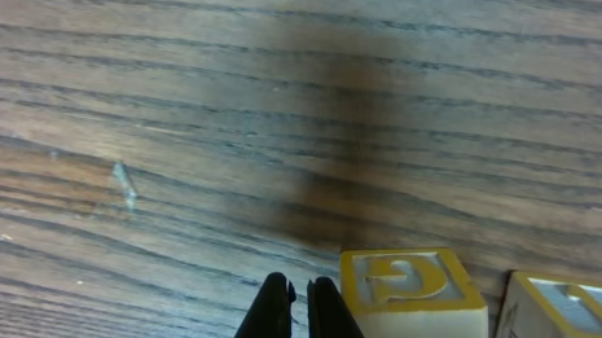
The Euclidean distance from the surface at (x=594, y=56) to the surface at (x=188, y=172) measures 10.7 cm.
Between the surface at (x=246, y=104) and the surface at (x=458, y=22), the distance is 5.7 cm.
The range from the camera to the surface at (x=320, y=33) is 10.2 cm.
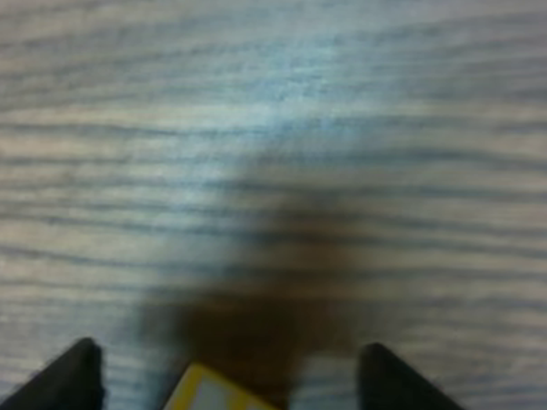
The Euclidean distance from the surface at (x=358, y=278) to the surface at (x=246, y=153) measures 4.4 cm.
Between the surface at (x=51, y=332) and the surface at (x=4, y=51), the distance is 7.9 cm.
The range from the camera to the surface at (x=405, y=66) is 11.7 cm.
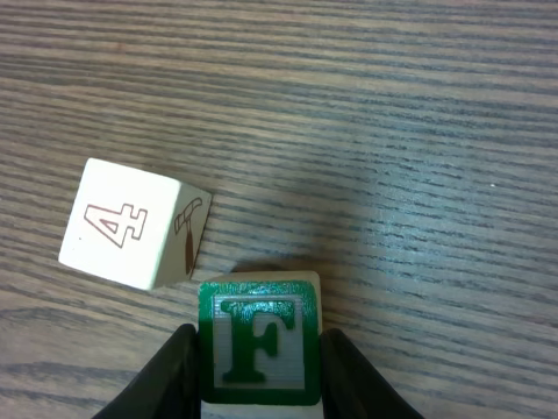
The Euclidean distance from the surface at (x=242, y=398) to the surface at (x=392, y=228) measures 6.8 cm.
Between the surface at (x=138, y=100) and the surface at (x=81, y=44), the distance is 3.4 cm.
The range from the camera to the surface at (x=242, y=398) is 8.7 cm.
